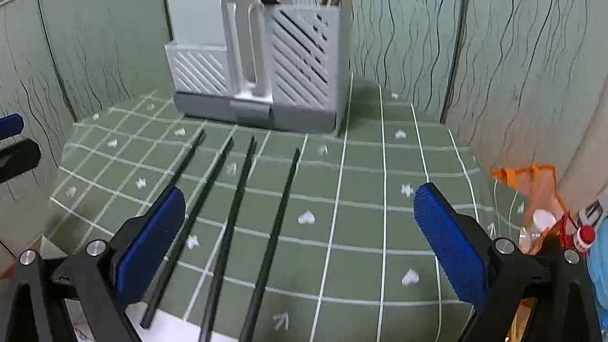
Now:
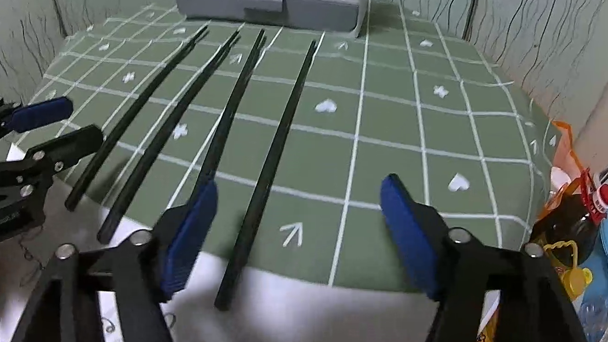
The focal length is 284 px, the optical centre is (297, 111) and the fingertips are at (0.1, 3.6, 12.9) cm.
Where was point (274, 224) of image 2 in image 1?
[269, 314]
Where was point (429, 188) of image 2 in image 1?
[386, 283]
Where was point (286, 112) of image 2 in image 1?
[275, 224]
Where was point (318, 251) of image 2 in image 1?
[299, 333]
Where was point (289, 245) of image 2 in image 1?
[279, 329]
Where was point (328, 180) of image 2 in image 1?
[307, 282]
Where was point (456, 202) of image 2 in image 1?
[407, 293]
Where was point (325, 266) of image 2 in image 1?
out of view
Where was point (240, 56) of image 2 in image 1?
[234, 165]
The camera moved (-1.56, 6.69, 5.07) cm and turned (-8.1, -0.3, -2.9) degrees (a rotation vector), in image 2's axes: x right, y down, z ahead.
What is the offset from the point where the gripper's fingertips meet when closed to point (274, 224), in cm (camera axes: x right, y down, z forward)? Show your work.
Match in image 1: (269, 314)
Lens distortion: too large to triangulate
Depth by eye ≈ 14.2 cm
Right of the camera ≈ -1.2 cm
Down from the camera ≈ 6.0 cm
From the fingertips = (right, down, depth) - fingertips = (-1.2, 6.0, 14.2) - (0.1, 3.6, 12.9) = (-1.3, 2.4, 1.3) cm
Between the fingers? no
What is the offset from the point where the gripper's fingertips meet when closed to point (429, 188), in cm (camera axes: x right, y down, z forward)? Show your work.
Match in image 1: (386, 283)
Lens distortion: large, but it mostly cancels out here
With the camera's turn undone = (386, 283) rotated by (8.1, 0.3, 2.9) degrees = (374, 236)
Parallax in x = 374 - 429 = -55 px
Pixels from centre = 374 - 297 = 77 px
Depth = (focal length · move right - pixels from centre · move ahead) / parallax = (284 · (-1.56) - 77 · 5.07) / (-55) = (-443.04 - 390.39) / (-55) = -833.43 / (-55) = 15.2 cm
Right of the camera ≈ 8.0 cm
Down from the camera ≈ 4.6 cm
From the fingertips = (right, down, depth) - fingertips = (8.0, 4.6, 15.2) - (0.1, 3.6, 12.9) = (7.9, 1.0, 2.3) cm
Between the fingers? no
